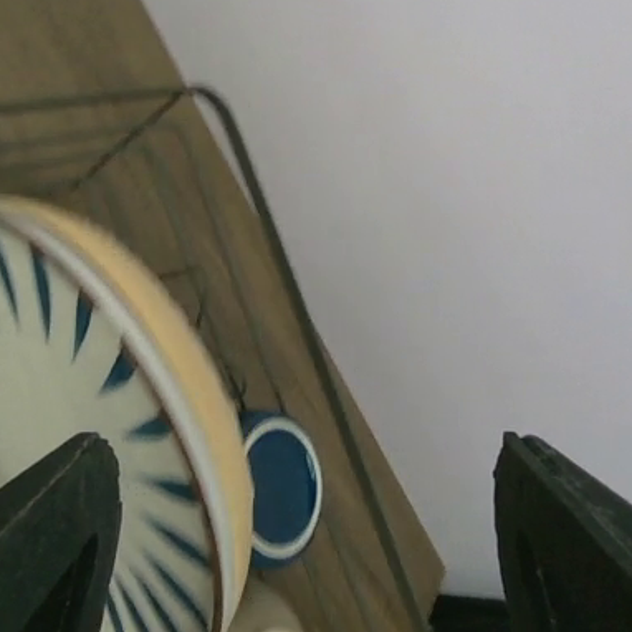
Using clock directions with 12 straight ahead, is the dish rack at (119,158) nearer 3 o'clock or 9 o'clock for someone in front of the camera facing it?

3 o'clock

To set a cup down as far from the dish rack at (119,158) as possible, which side of the image should it go on, right or left?

Right

